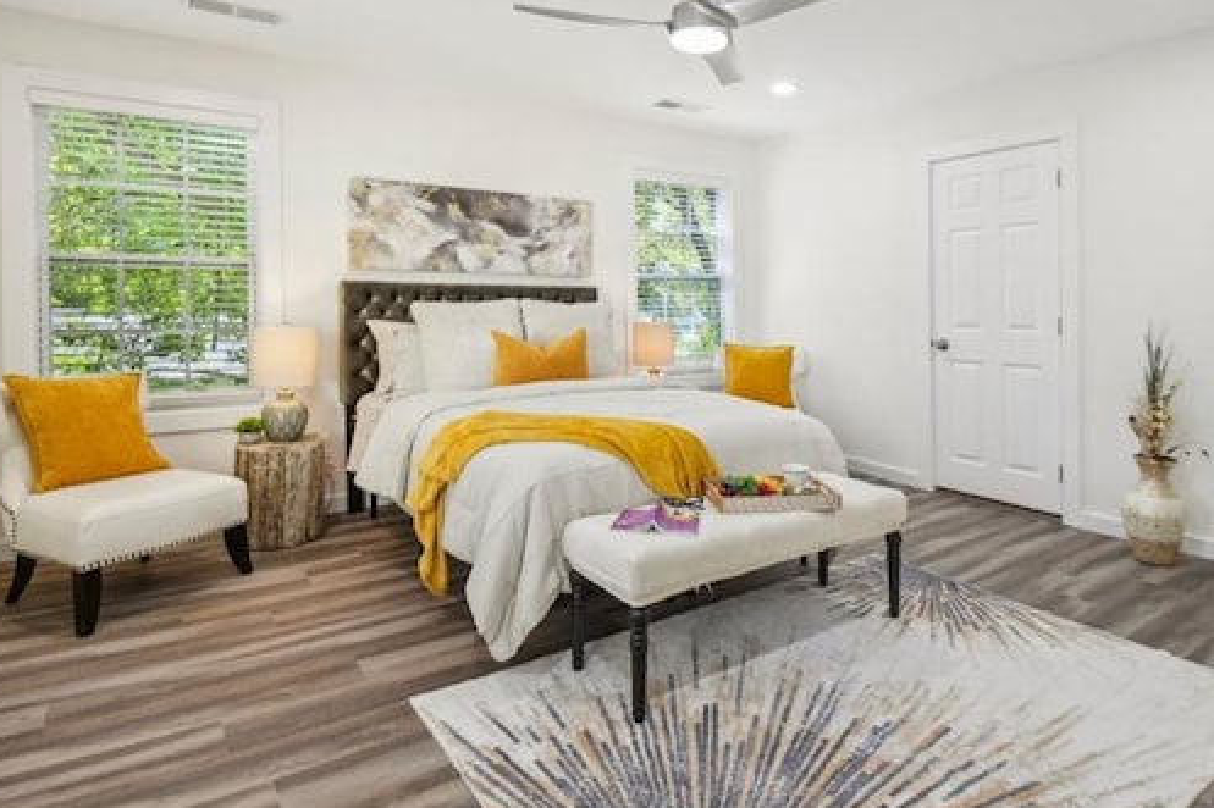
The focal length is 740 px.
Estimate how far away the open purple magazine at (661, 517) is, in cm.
248.3
